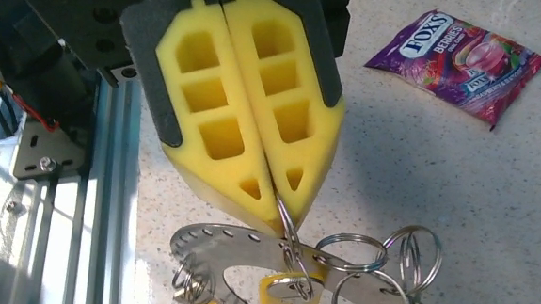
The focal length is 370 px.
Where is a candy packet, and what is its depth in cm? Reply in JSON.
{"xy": [471, 67], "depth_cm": 40.5}
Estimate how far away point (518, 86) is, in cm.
41.0
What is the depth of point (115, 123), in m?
0.405
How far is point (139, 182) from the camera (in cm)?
36.2
